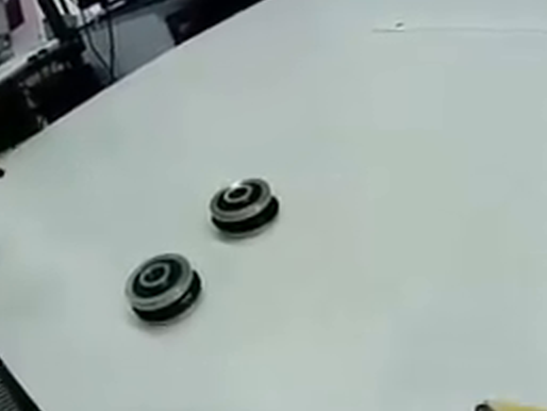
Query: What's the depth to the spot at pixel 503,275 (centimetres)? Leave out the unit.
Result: 20.3
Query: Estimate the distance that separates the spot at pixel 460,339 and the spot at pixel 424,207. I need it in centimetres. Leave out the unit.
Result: 9.8
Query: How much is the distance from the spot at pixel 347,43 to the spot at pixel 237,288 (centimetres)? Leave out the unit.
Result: 41.9
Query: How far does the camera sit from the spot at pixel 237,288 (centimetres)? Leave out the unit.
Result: 25.0
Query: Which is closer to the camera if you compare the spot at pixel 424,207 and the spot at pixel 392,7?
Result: spot at pixel 424,207
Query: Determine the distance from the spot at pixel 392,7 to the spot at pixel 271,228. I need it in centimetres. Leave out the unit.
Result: 53.3
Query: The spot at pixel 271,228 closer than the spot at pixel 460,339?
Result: No
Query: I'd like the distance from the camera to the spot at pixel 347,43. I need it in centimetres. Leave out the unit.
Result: 55.9
